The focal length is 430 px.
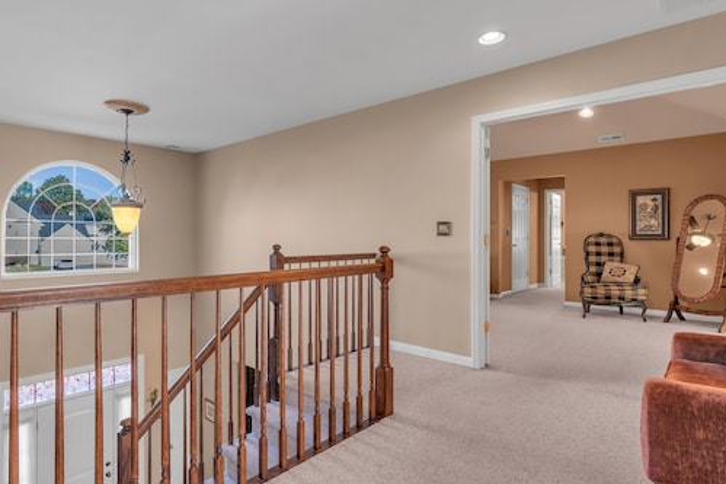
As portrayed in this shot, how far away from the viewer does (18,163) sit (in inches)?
181

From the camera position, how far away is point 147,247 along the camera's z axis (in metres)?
5.85

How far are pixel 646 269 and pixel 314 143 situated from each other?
4932mm

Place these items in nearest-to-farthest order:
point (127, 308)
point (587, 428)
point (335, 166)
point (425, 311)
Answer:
point (587, 428), point (425, 311), point (335, 166), point (127, 308)

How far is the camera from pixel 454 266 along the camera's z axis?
12.1 ft

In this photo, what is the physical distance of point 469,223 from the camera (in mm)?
3569

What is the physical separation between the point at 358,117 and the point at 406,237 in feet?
4.50

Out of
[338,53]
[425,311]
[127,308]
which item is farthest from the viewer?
[127,308]

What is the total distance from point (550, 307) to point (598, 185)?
1.96m

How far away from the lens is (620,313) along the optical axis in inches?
240

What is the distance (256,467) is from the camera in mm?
2345

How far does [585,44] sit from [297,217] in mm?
3197

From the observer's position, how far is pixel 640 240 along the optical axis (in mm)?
6374

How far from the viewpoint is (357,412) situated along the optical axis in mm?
2464

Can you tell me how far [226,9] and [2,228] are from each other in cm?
407

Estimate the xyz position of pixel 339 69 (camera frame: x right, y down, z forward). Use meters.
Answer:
(-0.19, -1.34, 3.30)

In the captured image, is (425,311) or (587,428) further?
(425,311)

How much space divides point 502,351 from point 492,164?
176 inches

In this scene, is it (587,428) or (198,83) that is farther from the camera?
(198,83)

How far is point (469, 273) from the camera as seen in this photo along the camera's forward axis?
358 cm

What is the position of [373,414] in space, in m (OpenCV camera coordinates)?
(0.05, 1.03, 2.59)

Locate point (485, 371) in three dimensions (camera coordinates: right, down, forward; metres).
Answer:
(0.95, 1.02, 3.50)

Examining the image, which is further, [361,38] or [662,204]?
[662,204]
